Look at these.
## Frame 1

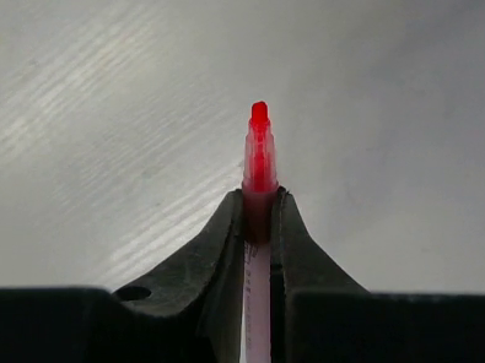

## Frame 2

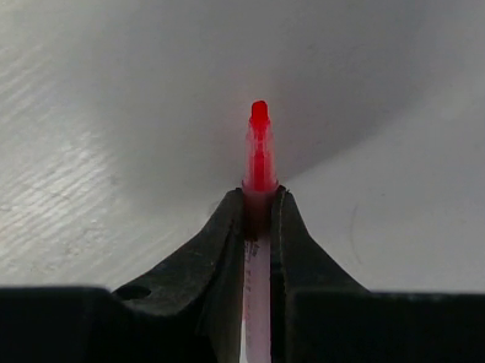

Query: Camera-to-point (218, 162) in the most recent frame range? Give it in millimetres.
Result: 154
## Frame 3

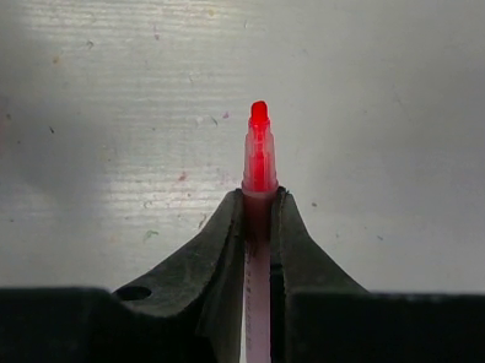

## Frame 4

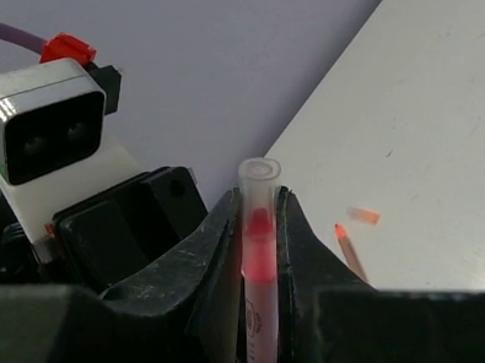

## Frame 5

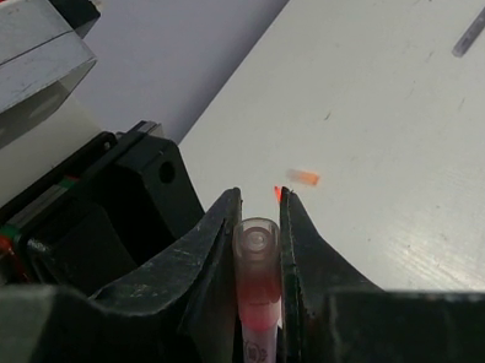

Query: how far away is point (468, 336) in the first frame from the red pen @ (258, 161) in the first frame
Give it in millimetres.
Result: 107
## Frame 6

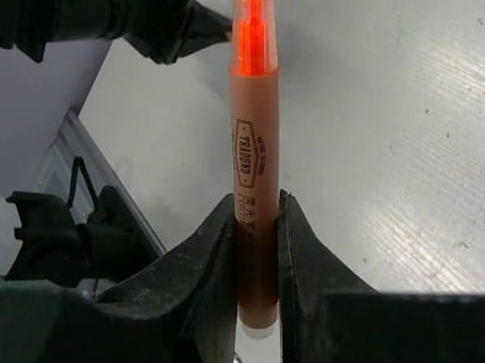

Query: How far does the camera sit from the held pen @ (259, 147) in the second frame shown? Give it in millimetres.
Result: 141
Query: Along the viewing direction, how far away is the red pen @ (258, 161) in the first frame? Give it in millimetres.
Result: 137
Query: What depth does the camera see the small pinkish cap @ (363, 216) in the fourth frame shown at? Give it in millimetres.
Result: 578
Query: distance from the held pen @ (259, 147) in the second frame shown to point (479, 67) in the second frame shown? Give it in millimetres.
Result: 81
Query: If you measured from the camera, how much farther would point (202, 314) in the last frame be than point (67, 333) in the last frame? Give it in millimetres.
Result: 39
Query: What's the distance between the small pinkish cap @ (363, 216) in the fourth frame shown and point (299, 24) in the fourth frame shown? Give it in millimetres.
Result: 351
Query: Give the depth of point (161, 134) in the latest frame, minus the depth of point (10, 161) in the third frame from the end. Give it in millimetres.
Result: 409
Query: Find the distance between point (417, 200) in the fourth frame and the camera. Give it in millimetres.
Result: 535
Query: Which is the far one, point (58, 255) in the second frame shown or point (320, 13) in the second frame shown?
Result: point (58, 255) in the second frame shown
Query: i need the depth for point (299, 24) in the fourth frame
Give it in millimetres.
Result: 758
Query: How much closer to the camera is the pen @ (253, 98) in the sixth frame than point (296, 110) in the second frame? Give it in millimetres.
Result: 50
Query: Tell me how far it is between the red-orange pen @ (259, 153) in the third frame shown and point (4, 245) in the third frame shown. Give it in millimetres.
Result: 222
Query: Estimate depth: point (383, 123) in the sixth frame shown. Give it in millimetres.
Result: 384
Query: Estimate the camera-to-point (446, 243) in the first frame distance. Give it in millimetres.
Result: 237
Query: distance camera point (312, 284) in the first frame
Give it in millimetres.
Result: 81
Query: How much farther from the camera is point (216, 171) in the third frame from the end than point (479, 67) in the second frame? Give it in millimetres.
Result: 628
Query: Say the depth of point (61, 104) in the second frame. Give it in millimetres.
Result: 137
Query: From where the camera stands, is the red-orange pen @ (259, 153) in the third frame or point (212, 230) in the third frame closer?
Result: point (212, 230) in the third frame
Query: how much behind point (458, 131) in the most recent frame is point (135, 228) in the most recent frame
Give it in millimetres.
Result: 258
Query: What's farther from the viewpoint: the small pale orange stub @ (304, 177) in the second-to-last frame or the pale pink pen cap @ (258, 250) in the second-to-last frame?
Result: small pale orange stub
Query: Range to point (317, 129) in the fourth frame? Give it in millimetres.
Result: 726
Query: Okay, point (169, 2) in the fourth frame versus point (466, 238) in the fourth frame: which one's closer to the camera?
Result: point (466, 238) in the fourth frame
